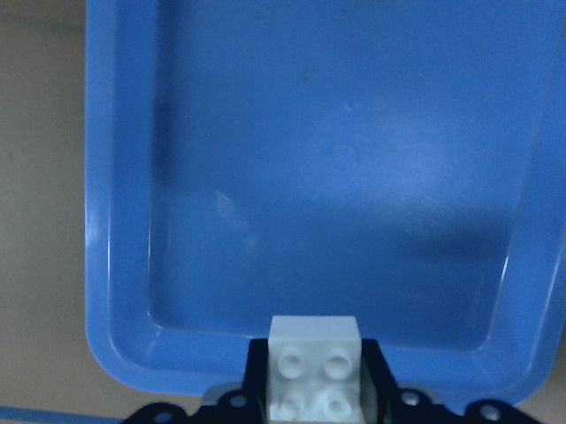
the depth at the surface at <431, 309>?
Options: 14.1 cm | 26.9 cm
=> 26.9 cm
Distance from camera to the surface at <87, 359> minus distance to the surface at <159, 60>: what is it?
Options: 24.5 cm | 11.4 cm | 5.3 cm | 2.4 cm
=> 5.3 cm
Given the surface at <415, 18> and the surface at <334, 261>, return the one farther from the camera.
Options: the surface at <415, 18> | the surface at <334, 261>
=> the surface at <334, 261>
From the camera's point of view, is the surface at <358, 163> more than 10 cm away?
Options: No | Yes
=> Yes
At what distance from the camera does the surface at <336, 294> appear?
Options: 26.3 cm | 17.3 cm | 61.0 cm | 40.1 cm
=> 26.3 cm
